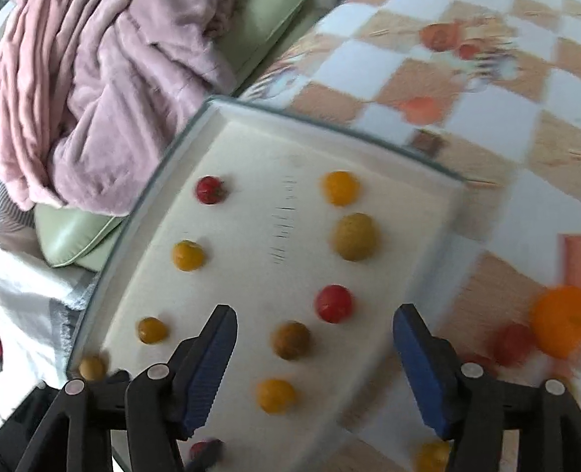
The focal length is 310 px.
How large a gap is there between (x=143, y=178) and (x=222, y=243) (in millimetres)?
411

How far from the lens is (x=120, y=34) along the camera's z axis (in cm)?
40.6

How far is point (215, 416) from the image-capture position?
0.178 m

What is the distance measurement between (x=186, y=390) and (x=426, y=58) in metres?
0.284

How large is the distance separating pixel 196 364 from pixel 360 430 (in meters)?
0.120

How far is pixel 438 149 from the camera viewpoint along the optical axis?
0.185 meters

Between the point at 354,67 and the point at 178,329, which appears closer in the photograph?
the point at 178,329

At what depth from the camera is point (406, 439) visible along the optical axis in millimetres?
135

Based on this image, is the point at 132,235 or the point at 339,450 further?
the point at 132,235

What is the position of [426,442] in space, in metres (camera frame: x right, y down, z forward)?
(0.073, 0.116, 0.130)

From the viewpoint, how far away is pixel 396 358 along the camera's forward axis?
0.154m

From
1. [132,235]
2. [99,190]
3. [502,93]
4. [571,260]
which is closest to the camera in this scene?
[571,260]

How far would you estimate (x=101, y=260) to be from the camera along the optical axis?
0.649 m

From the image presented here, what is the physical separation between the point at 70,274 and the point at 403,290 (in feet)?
2.436

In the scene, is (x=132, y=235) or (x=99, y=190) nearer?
(x=132, y=235)

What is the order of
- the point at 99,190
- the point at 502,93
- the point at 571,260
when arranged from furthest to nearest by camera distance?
the point at 99,190 > the point at 502,93 > the point at 571,260

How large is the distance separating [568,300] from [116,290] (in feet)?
1.056

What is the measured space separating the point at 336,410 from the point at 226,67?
560mm

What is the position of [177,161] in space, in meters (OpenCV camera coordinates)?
(-0.095, -0.062, 0.240)

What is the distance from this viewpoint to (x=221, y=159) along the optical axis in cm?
24.9

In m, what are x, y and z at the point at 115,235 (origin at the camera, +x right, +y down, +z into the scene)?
(-0.409, 0.000, 0.633)

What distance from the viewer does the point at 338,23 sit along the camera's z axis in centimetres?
26.7

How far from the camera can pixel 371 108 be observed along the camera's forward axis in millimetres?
219
